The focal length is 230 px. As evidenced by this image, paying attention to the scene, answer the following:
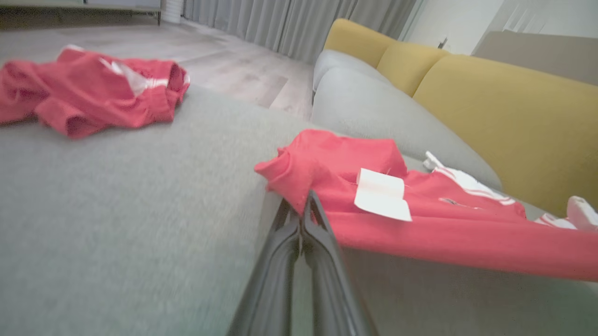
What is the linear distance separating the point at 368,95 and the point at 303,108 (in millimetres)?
862

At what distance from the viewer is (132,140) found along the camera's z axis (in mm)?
217

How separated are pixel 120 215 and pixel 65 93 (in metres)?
0.133

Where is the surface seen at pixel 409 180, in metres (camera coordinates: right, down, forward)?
(0.144, 0.001, 0.300)

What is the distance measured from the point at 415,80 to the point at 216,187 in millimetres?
1771

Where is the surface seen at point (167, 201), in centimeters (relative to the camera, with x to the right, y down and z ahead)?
(-10.3, 1.6, 17.6)

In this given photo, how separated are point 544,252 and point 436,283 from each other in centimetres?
8.4

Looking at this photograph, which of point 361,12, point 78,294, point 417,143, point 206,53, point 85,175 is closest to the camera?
point 78,294

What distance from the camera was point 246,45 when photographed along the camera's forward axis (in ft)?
9.737

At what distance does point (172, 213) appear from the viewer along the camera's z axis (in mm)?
169

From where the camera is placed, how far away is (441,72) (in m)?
1.301

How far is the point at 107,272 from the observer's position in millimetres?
129

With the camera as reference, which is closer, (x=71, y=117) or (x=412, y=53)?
(x=71, y=117)

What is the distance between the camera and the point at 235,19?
315.8 centimetres

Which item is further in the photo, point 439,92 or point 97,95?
point 439,92

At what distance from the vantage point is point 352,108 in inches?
28.08

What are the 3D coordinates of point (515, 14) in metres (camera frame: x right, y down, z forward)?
(1.363, -1.061, 1.351)

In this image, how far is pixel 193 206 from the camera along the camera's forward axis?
17.9 centimetres

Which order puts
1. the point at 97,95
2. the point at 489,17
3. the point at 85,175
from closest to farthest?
1. the point at 85,175
2. the point at 97,95
3. the point at 489,17

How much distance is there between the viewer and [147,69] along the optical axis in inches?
11.07

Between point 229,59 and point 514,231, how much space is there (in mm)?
2371

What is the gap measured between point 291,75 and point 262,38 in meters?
1.376

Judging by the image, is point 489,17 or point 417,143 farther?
point 489,17
